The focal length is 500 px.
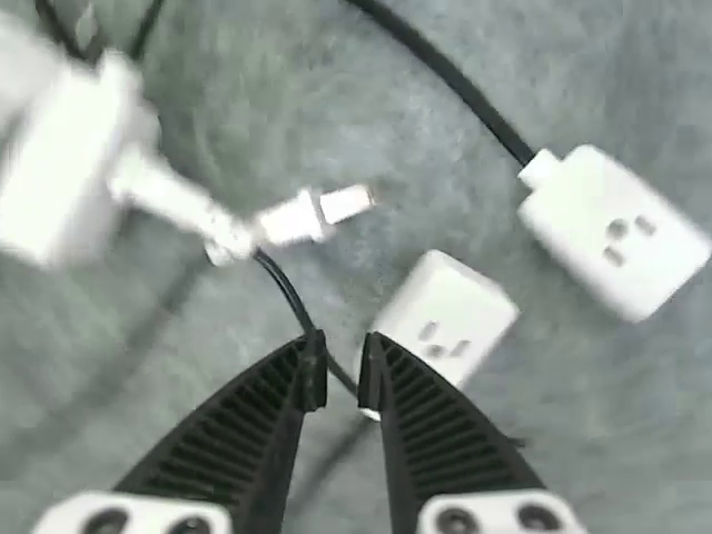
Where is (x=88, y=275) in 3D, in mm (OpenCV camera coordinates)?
(-84, 4, 163)

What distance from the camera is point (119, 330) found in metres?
0.168

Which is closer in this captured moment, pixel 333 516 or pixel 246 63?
pixel 246 63

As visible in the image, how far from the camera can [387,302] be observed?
0.586 ft

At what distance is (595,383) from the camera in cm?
19.8

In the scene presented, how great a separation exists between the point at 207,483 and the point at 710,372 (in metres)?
0.210

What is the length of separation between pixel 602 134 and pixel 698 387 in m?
0.114

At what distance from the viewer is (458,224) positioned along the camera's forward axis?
0.177 meters

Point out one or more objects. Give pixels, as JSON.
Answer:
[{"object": "black cord", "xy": [287, 292]}]

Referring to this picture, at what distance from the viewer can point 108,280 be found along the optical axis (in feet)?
0.539

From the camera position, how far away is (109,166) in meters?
0.140

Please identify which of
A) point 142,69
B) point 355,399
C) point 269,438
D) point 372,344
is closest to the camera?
point 269,438

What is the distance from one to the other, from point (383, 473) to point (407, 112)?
0.434 ft

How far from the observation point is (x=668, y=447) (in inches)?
8.26

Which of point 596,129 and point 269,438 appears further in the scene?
point 596,129

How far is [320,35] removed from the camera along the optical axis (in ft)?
0.519

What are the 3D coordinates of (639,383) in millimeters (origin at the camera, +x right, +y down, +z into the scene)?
(114, 48, 201)

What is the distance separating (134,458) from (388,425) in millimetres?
121
